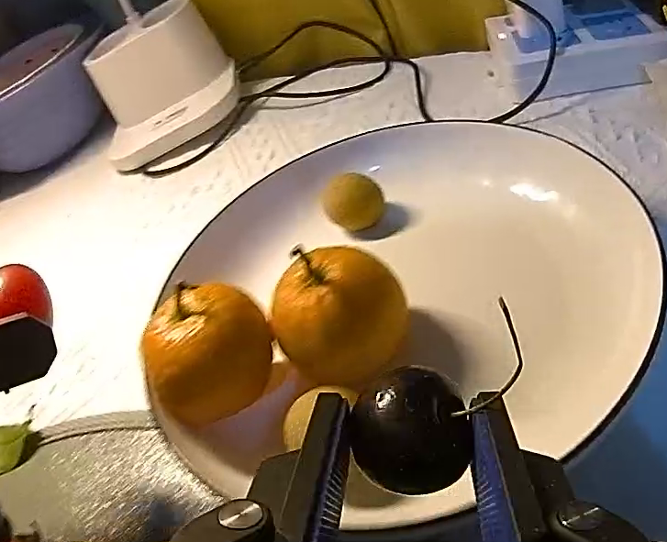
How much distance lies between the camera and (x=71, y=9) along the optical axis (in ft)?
1.438

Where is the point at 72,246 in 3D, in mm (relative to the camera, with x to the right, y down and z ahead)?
(-161, -14, 320)

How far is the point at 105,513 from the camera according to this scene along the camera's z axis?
0.181m

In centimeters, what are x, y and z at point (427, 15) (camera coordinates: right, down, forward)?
(5.7, -16.4, 33.3)

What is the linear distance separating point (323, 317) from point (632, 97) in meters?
0.206

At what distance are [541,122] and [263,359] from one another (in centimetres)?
18.3

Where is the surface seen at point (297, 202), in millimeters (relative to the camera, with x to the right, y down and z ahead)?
(-16, -30, 244)

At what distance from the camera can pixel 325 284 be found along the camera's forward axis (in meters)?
0.163

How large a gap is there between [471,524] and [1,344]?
0.137 meters

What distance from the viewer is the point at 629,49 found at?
248 millimetres

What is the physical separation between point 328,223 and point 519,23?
15.9cm

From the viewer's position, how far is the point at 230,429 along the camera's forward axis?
173 mm

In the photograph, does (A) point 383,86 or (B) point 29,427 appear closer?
(B) point 29,427

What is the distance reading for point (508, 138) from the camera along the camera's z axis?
8.50 inches

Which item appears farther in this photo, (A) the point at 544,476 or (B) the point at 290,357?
(B) the point at 290,357

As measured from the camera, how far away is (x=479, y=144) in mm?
224

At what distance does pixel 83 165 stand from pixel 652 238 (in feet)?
1.255

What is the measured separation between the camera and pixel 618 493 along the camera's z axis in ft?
0.435

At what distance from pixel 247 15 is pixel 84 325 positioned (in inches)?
9.46

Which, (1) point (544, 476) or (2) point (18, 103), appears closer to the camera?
(1) point (544, 476)

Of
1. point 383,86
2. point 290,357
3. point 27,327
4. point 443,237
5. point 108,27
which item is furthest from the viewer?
point 108,27

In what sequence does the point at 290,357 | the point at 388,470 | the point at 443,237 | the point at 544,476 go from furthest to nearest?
the point at 443,237 > the point at 290,357 > the point at 388,470 > the point at 544,476

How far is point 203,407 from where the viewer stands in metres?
0.163
